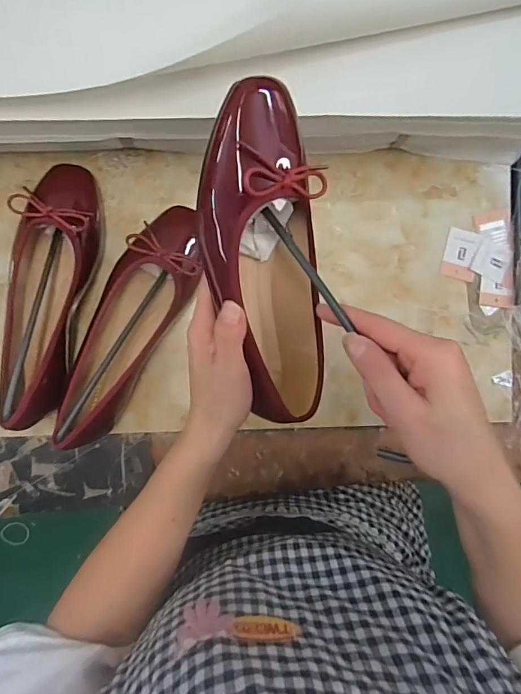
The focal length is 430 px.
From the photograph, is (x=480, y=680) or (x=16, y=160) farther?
(x=16, y=160)

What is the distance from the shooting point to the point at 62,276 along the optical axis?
0.411 m

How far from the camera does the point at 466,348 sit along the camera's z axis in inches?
18.18

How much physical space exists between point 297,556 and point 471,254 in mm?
349

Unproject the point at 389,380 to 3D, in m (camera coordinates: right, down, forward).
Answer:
(0.077, 0.020, 0.259)

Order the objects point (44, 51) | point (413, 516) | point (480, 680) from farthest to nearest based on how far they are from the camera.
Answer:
point (413, 516) → point (44, 51) → point (480, 680)

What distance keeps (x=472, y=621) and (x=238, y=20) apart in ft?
1.841

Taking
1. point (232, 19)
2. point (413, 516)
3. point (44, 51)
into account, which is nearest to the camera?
point (44, 51)

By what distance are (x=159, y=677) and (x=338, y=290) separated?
0.353 metres

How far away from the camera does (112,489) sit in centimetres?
43.5

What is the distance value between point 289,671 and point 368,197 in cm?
40.8

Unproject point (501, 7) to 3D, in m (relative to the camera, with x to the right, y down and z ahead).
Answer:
(0.219, -0.310, 0.402)

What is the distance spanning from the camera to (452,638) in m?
0.258

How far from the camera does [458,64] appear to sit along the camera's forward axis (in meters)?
0.433

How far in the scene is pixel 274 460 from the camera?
0.446 metres

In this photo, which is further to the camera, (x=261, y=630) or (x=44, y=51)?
(x=44, y=51)

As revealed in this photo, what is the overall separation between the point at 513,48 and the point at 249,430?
0.439 metres

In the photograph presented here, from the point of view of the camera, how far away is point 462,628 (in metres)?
0.269

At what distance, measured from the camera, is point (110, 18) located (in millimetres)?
413

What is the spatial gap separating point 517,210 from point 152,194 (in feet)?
1.264

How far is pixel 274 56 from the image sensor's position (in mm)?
468

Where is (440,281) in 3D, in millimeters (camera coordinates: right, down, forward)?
(190, -69, 460)

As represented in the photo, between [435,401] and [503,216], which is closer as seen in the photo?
[435,401]
